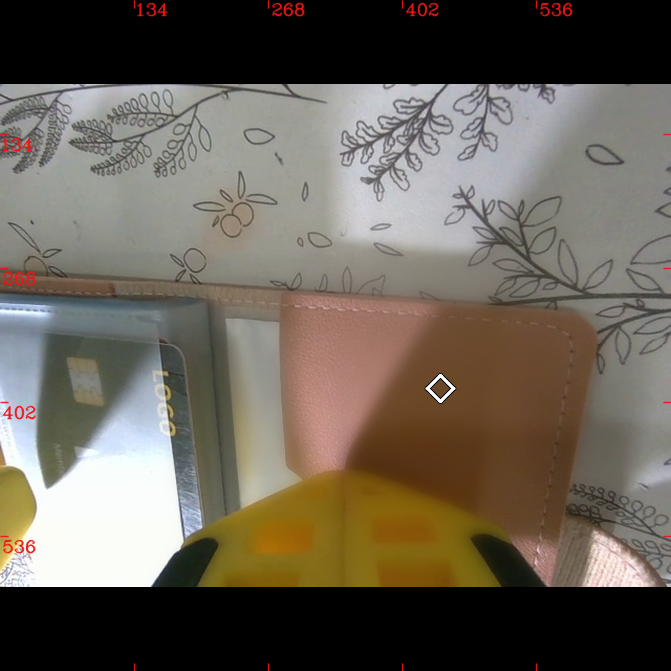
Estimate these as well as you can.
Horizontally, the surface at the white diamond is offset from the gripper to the right.
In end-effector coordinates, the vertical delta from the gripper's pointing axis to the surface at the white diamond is 0.029 m up.
